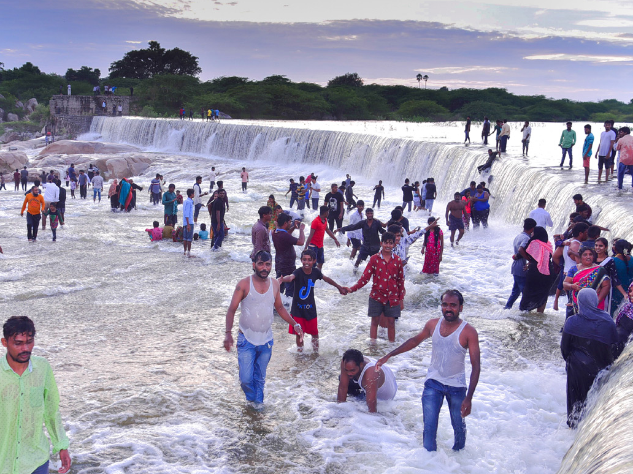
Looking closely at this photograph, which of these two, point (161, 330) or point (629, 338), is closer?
point (629, 338)

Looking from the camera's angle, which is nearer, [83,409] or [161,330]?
[83,409]

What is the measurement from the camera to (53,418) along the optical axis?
144 inches

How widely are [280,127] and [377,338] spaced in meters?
31.9

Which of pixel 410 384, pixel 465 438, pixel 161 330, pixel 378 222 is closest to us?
pixel 465 438

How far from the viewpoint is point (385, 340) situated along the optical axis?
8.15 m

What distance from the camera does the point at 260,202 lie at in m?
23.8

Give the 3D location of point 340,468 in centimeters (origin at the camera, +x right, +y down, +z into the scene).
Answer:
(21, 202, 518)

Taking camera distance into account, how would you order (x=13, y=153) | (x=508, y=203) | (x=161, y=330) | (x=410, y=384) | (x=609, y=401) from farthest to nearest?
(x=13, y=153) > (x=508, y=203) > (x=161, y=330) > (x=410, y=384) > (x=609, y=401)

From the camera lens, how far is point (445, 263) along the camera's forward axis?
13.2 metres

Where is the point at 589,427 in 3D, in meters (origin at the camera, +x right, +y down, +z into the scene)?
(2.15, 1.51, 4.64)

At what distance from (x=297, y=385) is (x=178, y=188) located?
2369cm

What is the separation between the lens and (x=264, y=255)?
5.50 m

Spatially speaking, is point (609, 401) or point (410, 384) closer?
point (609, 401)

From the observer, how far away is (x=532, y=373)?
715 cm

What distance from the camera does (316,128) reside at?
40.0 meters

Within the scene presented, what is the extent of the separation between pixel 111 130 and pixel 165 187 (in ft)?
78.4

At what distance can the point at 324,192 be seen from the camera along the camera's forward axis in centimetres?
2598

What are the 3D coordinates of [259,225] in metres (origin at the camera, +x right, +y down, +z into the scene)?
(-0.91, -0.19, 9.55)

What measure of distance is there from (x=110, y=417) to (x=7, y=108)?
2901 inches

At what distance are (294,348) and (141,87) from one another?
221 feet

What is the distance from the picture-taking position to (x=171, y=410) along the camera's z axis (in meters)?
6.24

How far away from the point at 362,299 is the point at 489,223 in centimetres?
866
